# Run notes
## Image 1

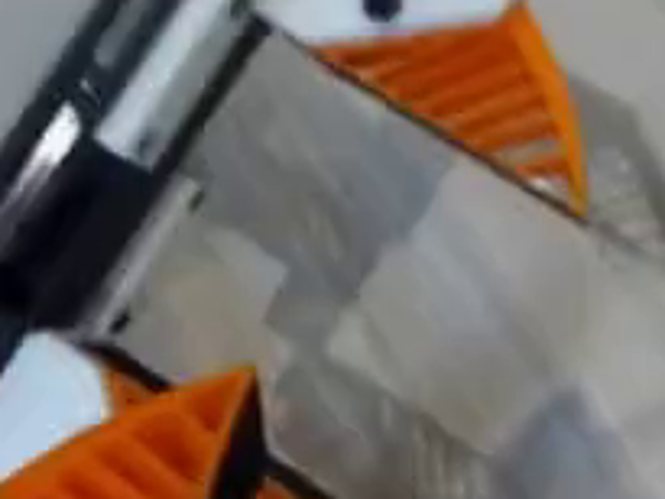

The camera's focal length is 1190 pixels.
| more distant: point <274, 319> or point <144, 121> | point <274, 319> |
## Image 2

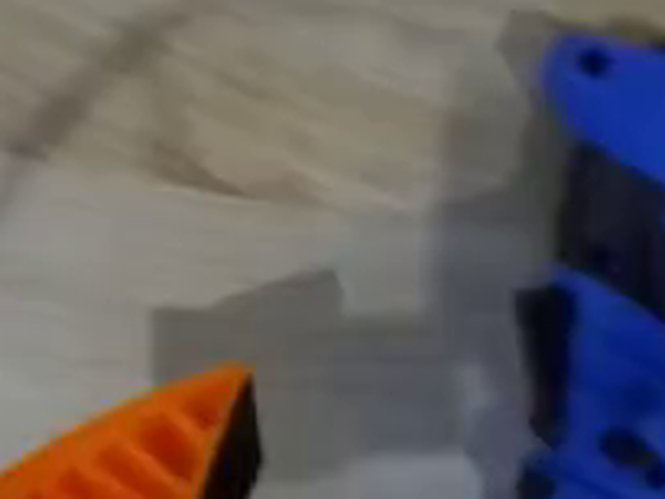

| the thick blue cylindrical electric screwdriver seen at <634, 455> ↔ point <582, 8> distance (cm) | 10 |
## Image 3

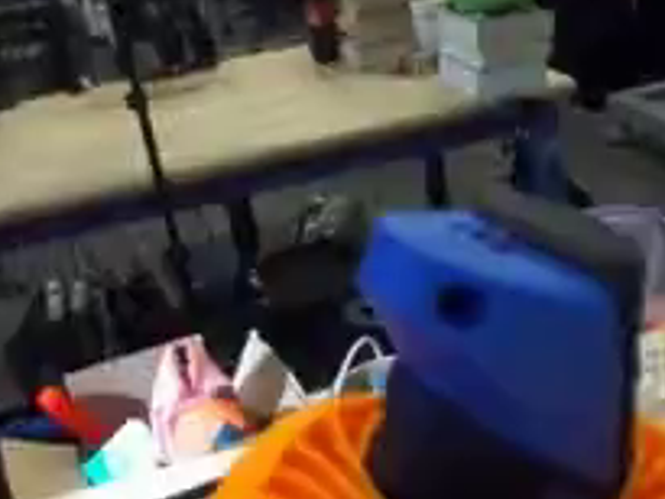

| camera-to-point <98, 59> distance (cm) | 340 |
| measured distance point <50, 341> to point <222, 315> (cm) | 48 |
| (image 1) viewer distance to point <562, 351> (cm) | 44 |
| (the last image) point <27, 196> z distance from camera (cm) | 229 |
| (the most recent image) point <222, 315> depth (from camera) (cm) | 274 |
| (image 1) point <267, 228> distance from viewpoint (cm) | 48 |
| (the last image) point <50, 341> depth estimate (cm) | 296 |
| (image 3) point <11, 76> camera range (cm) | 334 |
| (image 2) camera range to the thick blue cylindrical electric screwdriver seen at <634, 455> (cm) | 24 |
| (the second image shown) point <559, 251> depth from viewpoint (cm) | 25 |
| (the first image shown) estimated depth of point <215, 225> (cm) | 49 |
